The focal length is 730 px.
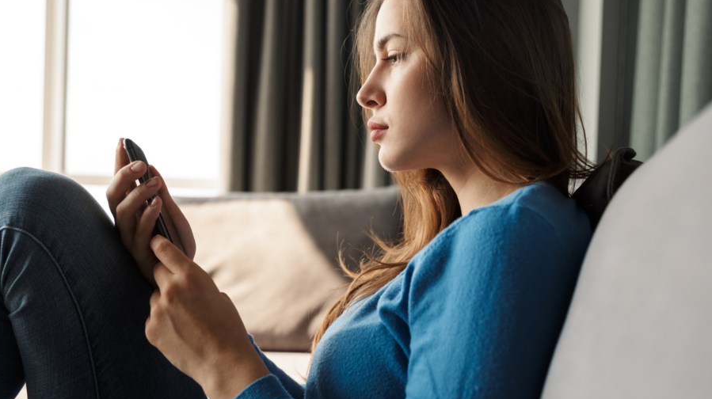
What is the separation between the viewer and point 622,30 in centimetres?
252

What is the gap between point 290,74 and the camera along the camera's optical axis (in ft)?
10.7

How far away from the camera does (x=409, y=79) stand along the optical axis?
3.37ft

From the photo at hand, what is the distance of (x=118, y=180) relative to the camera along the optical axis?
102 cm

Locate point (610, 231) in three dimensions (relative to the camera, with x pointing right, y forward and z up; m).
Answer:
(0.19, 0.56, -0.02)

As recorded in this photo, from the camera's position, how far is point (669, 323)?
42 centimetres

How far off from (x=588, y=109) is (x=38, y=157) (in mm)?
2562

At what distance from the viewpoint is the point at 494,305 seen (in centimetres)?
67

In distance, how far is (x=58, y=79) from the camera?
349 cm

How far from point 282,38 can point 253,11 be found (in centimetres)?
18

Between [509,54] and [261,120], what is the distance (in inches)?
90.4

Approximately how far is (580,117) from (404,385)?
466 millimetres

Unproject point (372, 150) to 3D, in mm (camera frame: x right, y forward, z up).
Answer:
(71, 3111, 210)

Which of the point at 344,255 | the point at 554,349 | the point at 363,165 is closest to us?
the point at 554,349

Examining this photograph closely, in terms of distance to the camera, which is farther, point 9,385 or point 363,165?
point 363,165

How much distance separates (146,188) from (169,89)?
270cm

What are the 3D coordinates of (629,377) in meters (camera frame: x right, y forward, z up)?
(0.17, 0.45, -0.11)

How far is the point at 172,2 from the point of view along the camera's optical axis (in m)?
3.59

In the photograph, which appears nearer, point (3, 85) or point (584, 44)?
point (584, 44)

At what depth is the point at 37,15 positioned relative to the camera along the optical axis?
3.55m

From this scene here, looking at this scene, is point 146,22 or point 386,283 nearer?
point 386,283

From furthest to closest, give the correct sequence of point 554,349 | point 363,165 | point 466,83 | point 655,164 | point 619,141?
point 363,165
point 619,141
point 466,83
point 554,349
point 655,164

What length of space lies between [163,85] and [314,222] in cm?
175
